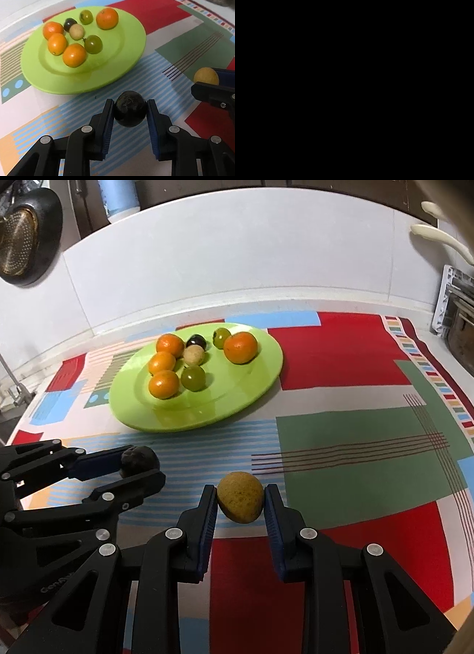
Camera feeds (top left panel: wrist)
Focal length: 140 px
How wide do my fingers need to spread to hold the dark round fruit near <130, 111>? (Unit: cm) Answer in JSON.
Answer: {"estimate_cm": 2.8}
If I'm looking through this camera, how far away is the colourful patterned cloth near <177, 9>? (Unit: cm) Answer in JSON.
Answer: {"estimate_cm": 33.9}
